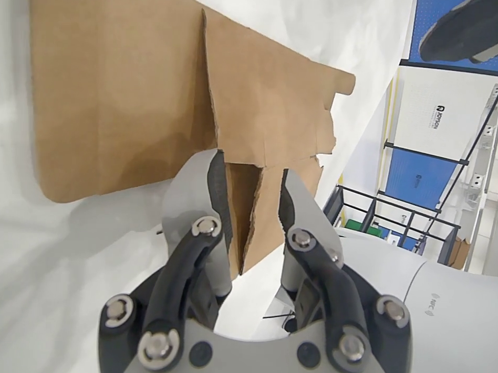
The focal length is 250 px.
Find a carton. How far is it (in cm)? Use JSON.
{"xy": [119, 107], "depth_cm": 9.4}
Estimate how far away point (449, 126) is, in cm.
313.7
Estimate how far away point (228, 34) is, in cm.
12.5
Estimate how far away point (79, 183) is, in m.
0.09
